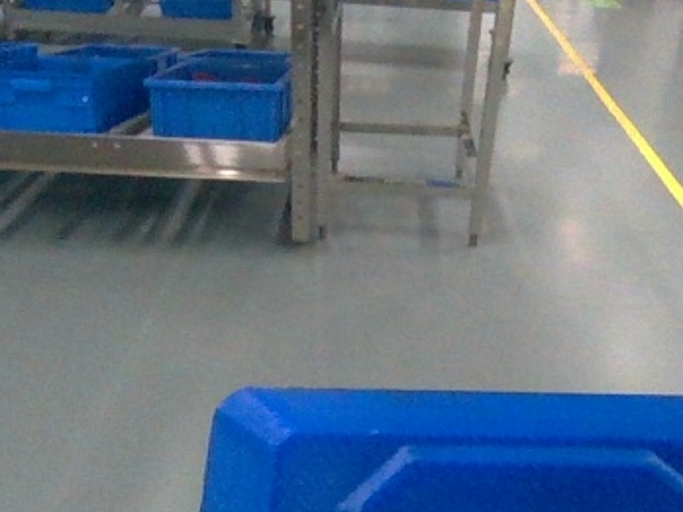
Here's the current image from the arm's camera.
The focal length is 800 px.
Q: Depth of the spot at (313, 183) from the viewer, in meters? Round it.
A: The camera is 2.39 meters from the spot at (313, 183).
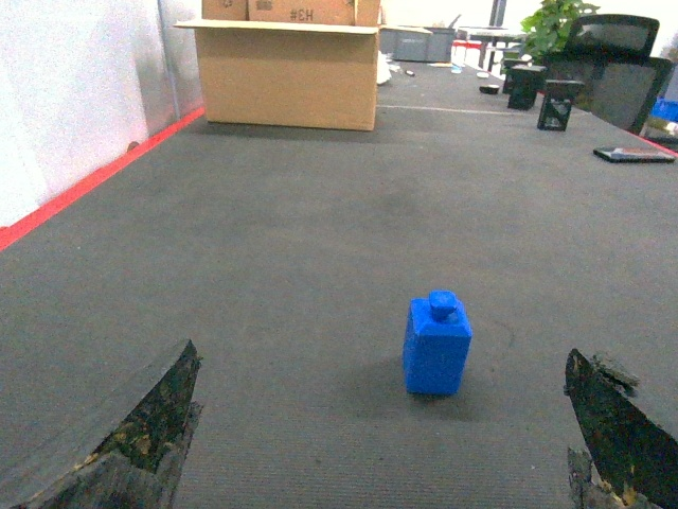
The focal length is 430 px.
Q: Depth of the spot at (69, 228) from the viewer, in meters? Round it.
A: The camera is 0.62 meters from the spot at (69, 228).
